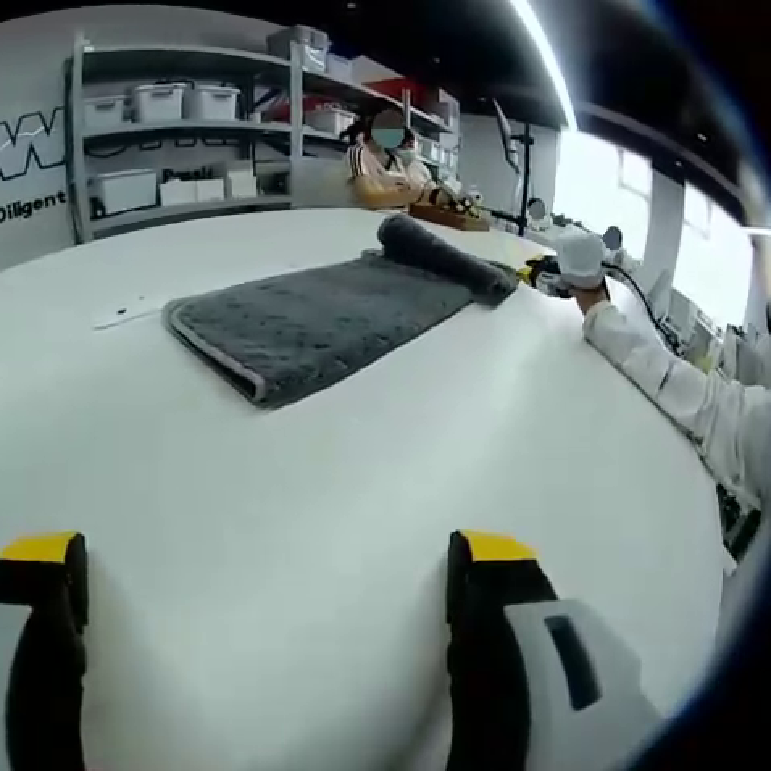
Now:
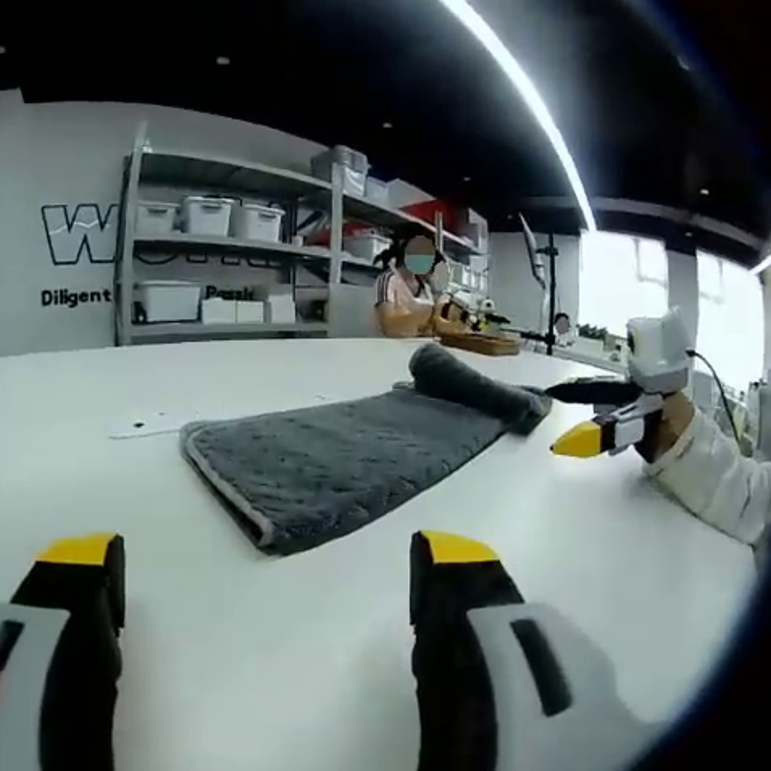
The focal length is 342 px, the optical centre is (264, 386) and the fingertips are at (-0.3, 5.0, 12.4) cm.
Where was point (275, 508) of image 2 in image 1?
[263, 366]
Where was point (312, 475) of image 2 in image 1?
[292, 334]
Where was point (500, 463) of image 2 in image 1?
[470, 327]
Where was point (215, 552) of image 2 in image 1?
[210, 411]
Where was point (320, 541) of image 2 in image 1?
[307, 392]
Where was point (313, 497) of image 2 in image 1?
[296, 354]
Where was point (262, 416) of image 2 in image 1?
[238, 287]
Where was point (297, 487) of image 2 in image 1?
[280, 346]
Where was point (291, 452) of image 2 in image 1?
[269, 316]
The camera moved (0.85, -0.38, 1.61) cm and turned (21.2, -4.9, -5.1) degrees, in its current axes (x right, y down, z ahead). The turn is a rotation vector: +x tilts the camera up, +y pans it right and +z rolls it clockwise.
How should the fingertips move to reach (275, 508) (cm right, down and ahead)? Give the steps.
Same point in image 1: (263, 366)
Lens distortion: small
With the camera's turn undone = (263, 366) rotated by (-21.2, 4.9, 5.1) degrees = (289, 498)
Disparity in x = 289 - 275 = 14 px
Pixels from centre = 289 - 264 = 25 px
Depth = (focal length × move right - pixels from centre × move ahead) / disparity = (342 × 0.85 - 25 × 1.61) / 14 = (290.7 - 40.25) / 14 = 250.45 / 14 = 17.9 cm
Right of the camera ≈ 0.6 cm
Down from the camera ≈ 6.7 cm
From the fingertips = (right, down, depth) - fingertips = (0.6, 6.7, 17.9) - (-0.3, 5.0, 12.4) = (0.9, 1.7, 5.5) cm
Would the fingertips close on that exact spot? no
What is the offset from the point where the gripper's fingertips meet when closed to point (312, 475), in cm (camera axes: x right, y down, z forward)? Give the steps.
Same point in image 1: (292, 334)
Lens distortion: too large to triangulate
Depth by eye ≈ 21.6 cm
Right of the camera ≈ 3.1 cm
Down from the camera ≈ 5.8 cm
From the fingertips = (right, down, depth) - fingertips = (3.1, 5.8, 21.6) - (-0.3, 5.0, 12.4) = (3.4, 0.8, 9.2) cm
Would the fingertips close on that exact spot? no
